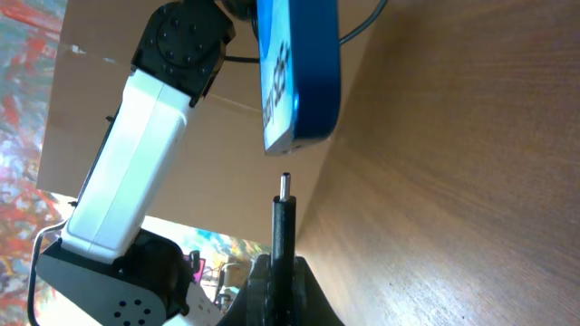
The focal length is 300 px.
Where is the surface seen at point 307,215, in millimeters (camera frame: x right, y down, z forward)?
(62, 162, 903)

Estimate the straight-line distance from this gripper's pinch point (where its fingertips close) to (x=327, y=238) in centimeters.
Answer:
65.0

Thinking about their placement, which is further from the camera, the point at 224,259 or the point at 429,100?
the point at 224,259

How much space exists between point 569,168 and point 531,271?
10.0 cm

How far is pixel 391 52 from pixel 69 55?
788 mm

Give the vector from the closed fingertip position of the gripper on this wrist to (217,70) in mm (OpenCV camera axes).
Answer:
(-62, -117, 169)

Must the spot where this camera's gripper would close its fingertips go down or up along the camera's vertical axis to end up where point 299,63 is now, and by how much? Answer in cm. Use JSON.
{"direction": "up", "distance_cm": 5.0}

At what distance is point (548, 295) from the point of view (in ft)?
0.833

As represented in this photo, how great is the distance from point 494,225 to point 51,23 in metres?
2.612

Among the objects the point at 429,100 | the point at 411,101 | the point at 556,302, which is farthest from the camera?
the point at 411,101

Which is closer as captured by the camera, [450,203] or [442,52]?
[450,203]

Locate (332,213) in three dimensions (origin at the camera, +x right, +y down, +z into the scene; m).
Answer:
(0.112, 0.127, 0.737)

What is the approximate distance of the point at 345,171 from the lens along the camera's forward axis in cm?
72.8

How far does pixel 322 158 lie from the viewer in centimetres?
89.2

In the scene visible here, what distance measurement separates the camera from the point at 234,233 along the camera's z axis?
3.003 ft

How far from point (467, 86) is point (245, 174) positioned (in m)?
0.617

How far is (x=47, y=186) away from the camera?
80.3 centimetres

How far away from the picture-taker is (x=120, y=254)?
280mm

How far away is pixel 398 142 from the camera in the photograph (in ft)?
1.777

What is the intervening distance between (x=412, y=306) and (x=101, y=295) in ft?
1.222

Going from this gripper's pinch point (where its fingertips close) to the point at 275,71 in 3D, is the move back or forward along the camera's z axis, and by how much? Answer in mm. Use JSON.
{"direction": "back", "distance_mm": 29}

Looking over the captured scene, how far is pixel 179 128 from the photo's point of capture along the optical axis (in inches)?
10.20

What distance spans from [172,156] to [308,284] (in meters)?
0.238

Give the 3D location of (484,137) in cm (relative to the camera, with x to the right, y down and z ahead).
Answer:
(24.5, -3.1, 36.3)

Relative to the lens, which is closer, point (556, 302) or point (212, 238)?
point (556, 302)

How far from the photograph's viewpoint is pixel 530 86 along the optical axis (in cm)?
32.2

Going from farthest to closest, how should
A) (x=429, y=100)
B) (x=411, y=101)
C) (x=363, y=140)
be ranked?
1. (x=363, y=140)
2. (x=411, y=101)
3. (x=429, y=100)
